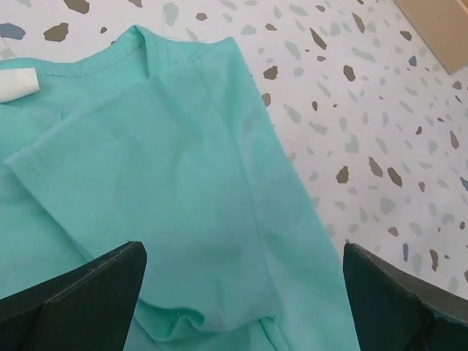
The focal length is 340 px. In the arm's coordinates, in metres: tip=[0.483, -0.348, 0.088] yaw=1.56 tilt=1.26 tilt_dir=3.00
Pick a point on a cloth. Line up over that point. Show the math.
Cloth: pixel (144, 141)
Where the gripper would land: (205, 273)
Error right in the image ≈ -0.045 m
Error up in the image ≈ 0.083 m
Image right, in the arm's axes = (cos(yaw), sin(yaw)) = (cos(1.56), sin(1.56)) = (0.011, 1.000)
Image up, in the arm's axes = (-sin(yaw), cos(yaw)) = (-1.000, 0.011)
Move = error right × image right + error up × image up = -0.045 × (0.011, 1.000) + 0.083 × (-1.000, 0.011) = (-0.083, -0.044) m
Goal = tip + move = (0.483, -0.348) + (-0.083, -0.044) = (0.400, -0.392) m
Distance to move = √((-0.083)² + (-0.044)²) = 0.094 m
Already lined up (within 0.02 m)? 0.094 ≥ 0.02, so no
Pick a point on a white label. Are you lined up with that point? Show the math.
White label: pixel (6, 84)
Where the gripper would land: (205, 273)
Error right in the image ≈ -0.124 m
Error up in the image ≈ 0.099 m
Image right, in the arm's axes = (cos(yaw), sin(yaw)) = (cos(1.56), sin(1.56)) = (0.011, 1.000)
Image up, in the arm's axes = (-sin(yaw), cos(yaw)) = (-1.000, 0.011)
Move = error right × image right + error up × image up = -0.124 × (0.011, 1.000) + 0.099 × (-1.000, 0.011) = (-0.100, -0.123) m
Goal = tip + move = (0.483, -0.348) + (-0.100, -0.123) = (0.383, -0.471) m
Distance to move = √((-0.100)² + (-0.123)²) = 0.159 m
Lined up (within 0.02 m)? 0.159 ≥ 0.02, so no
